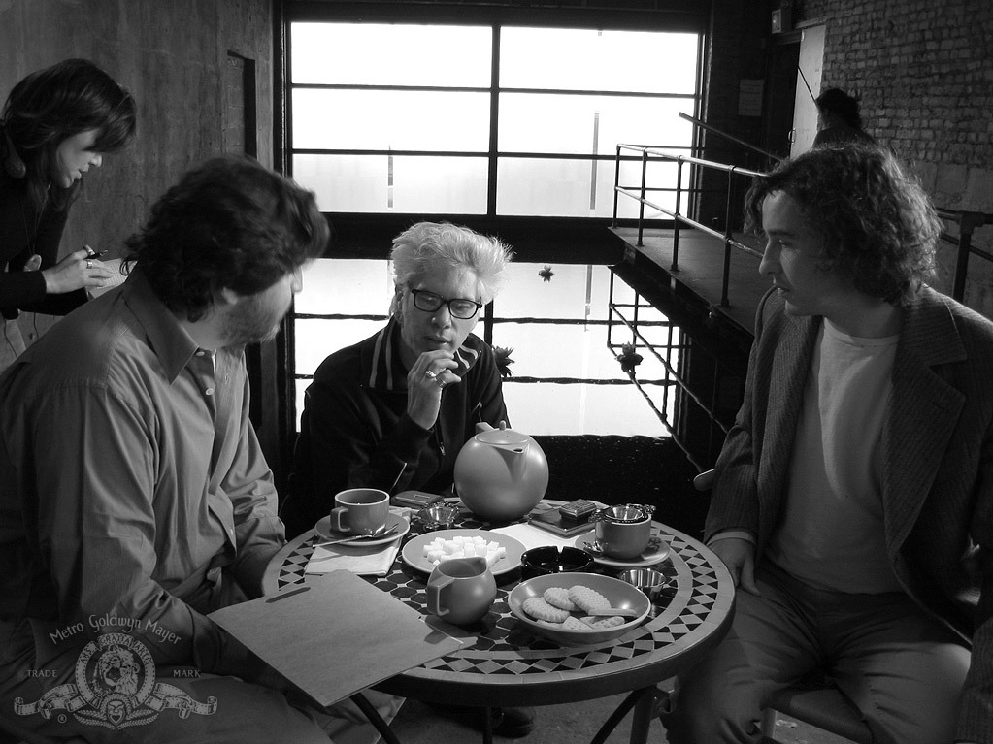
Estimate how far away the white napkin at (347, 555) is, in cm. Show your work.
Opposite edges: (306, 564), (396, 557)
Physical size ≈ 14.3 cm
Apparent size = sqrt((396 - 306)^2 + (564 - 557)^2) = 90 px
Focal length ≈ 960 px
Distance = focal length * physical size / apparent size = 960 * 14.3 / 90 = 152.5 cm
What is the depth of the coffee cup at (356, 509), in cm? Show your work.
Opposite edges: (330, 511), (389, 511)
Physical size ≈ 9.7 cm
Apparent size = 389 - 330 = 59 px
Distance = focal length * physical size / apparent size = 960 * 9.7 / 59 = 157.8 cm
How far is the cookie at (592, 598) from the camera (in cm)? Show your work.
Opposite edges: (568, 588), (610, 609)
Physical size ≈ 6.5 cm
Apparent size = sqrt((610 - 568)^2 + (609 - 588)^2) = 47 px
Distance = focal length * physical size / apparent size = 960 * 6.5 / 47 = 132.8 cm
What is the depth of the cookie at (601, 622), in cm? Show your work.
Opposite edges: (580, 622), (630, 620)
Physical size ≈ 6.7 cm
Apparent size = sqrt((630 - 580)^2 + (622 - 620)^2) = 50 px
Distance = focal length * physical size / apparent size = 960 * 6.7 / 50 = 128.6 cm
